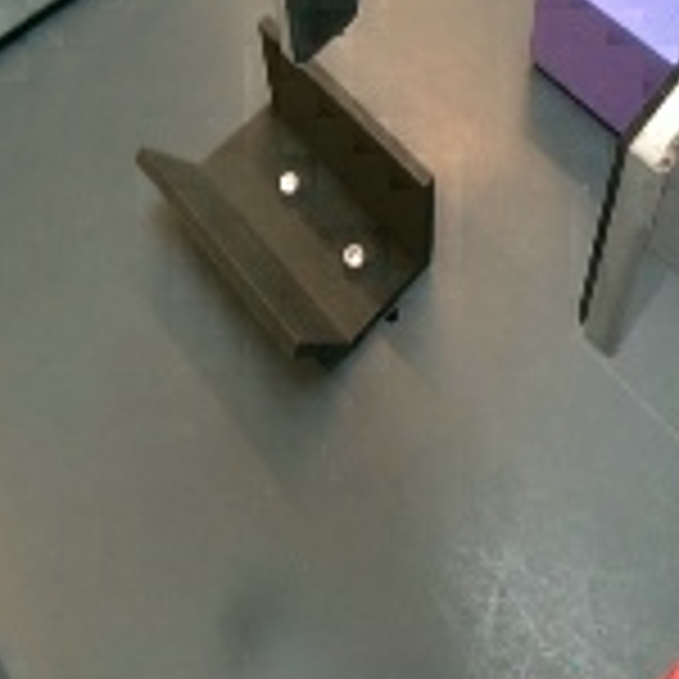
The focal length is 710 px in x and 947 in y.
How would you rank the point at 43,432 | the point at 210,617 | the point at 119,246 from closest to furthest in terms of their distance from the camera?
the point at 210,617 < the point at 43,432 < the point at 119,246

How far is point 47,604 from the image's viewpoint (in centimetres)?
30.7

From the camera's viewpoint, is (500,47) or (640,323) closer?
(640,323)

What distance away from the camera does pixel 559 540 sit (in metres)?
0.29

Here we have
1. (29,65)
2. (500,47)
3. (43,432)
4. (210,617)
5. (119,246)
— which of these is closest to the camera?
(210,617)

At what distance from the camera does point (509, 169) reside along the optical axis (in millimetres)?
374

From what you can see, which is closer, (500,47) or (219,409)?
(219,409)

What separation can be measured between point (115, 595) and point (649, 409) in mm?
240

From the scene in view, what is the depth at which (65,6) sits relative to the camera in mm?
457

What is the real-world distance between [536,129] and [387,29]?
10.5 centimetres

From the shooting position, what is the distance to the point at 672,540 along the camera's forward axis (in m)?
0.29

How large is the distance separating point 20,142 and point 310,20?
0.30m

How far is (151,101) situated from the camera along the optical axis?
1.368ft

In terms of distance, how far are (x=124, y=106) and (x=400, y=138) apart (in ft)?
0.53

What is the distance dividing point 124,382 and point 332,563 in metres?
0.12

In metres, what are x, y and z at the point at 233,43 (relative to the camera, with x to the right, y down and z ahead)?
(-0.064, -0.135, 0.431)

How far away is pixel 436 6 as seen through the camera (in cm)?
42.9

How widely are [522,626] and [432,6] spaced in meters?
0.28

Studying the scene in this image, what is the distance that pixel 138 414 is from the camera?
1.105ft

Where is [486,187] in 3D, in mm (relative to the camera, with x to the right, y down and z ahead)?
(79, -61, 370)

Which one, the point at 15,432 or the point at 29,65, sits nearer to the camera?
the point at 15,432

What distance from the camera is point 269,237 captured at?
0.36m

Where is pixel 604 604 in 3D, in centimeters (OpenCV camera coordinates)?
(10.8, 8.1, 28.2)
